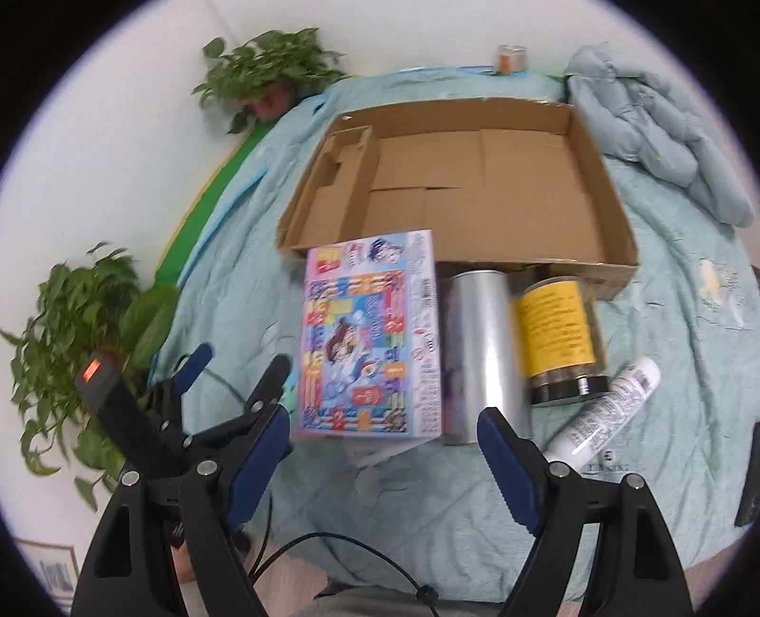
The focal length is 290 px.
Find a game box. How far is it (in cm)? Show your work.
Location: (370, 333)
Endpoints: (300, 337), (438, 337)
Span in pixels = 438 - 300 = 138 px
Physical span ≈ 11.9 cm
Depth = focal length · physical span / span in pixels = 290 · 11.9 / 138 = 25.0 cm
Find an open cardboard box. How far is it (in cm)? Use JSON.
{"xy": [476, 191], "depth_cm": 38.8}
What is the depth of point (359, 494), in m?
0.275
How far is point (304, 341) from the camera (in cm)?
25.3
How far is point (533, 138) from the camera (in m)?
0.399
